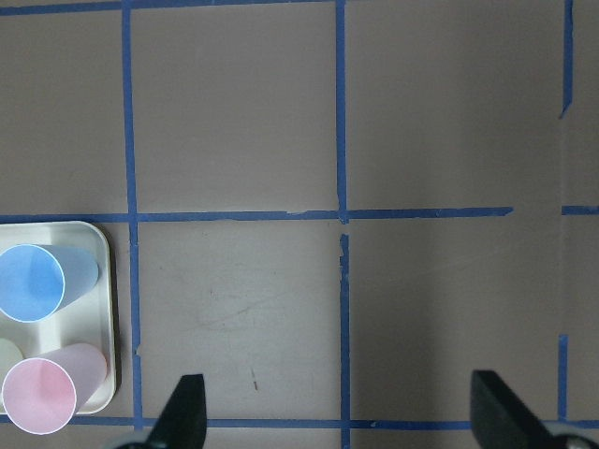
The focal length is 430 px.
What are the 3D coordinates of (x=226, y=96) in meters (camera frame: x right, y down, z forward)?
(-0.086, -0.146, 0.489)

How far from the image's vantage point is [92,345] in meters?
0.51

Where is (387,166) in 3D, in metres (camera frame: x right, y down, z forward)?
(0.095, -0.067, 0.482)

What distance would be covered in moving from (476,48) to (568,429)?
436mm

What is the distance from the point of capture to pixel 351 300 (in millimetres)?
491

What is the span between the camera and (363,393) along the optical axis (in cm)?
49.4

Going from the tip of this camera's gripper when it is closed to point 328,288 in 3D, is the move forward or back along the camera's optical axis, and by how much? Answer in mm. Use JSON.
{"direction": "forward", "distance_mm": 331}

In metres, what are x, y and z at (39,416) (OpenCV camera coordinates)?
(-0.266, 0.194, 0.438)

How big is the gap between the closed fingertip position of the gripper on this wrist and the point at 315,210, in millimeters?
337

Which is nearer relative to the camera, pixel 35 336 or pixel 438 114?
pixel 438 114

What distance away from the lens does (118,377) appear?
508 millimetres

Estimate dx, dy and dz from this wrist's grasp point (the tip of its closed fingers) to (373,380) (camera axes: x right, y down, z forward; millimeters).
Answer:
(69, 117, 333)

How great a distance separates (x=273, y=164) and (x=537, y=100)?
296mm

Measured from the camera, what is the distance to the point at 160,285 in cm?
50.2

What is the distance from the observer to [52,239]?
50.4 cm

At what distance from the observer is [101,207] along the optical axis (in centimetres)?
50.2

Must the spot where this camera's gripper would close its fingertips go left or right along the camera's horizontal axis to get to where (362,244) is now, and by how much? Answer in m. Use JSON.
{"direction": "right", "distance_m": 0.056}

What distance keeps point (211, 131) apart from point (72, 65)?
17.9 centimetres

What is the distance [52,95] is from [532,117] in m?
0.54

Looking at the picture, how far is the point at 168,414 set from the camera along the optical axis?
0.393 ft

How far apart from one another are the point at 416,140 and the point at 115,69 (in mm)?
349

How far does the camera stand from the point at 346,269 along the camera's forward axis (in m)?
0.49

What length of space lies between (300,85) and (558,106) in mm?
281
